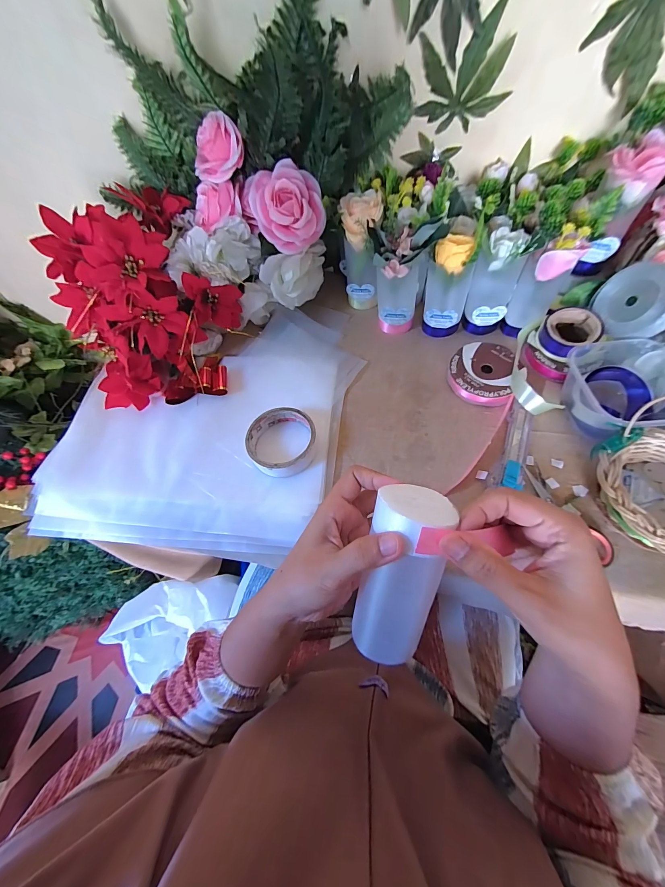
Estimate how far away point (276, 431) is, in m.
0.39
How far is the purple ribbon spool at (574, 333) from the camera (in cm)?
40.8
